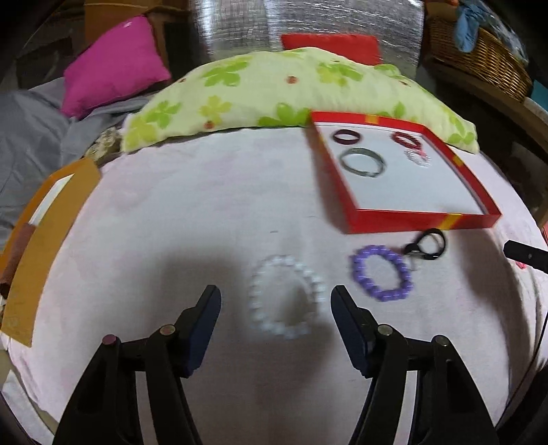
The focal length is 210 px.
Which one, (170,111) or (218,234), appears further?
(170,111)

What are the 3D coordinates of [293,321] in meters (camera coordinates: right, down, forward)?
(0.014, 0.065, 0.148)

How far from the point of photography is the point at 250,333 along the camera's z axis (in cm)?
14.3

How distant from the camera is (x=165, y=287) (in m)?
0.167

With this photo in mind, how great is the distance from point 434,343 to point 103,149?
581 mm

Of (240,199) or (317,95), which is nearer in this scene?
(240,199)

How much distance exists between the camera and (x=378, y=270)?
169 millimetres

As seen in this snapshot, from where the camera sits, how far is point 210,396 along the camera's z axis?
0.112 m

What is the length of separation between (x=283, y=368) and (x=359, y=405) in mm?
65

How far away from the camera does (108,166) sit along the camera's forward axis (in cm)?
34.2

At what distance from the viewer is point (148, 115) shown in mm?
336

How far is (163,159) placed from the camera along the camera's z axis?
0.314 m

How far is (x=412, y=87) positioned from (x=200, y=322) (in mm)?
538

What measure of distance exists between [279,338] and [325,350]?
0.035 m

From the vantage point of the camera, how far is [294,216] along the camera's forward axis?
0.214m

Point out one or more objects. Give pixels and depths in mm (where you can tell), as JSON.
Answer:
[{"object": "green floral pillow", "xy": [291, 89], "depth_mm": 312}, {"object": "magenta cushion", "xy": [113, 65]}, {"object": "purple bead bracelet", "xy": [382, 272]}, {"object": "orange box lid", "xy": [45, 246]}, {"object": "wicker basket", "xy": [480, 51]}, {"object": "white bead bracelet", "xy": [286, 298]}]

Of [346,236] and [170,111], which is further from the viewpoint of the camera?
[170,111]

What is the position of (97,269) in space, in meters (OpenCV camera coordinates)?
(-0.205, 0.040, 0.179)
